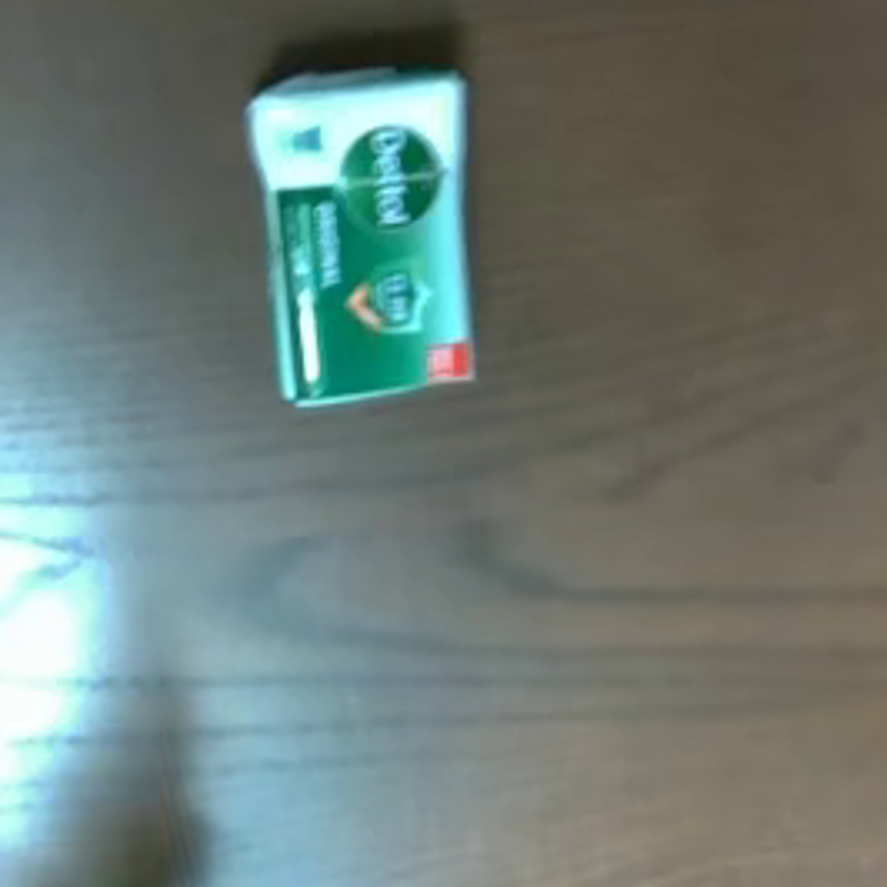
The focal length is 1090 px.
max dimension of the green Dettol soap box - 3.5 in
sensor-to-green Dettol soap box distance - 11.2 in
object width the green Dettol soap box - 2.1 in
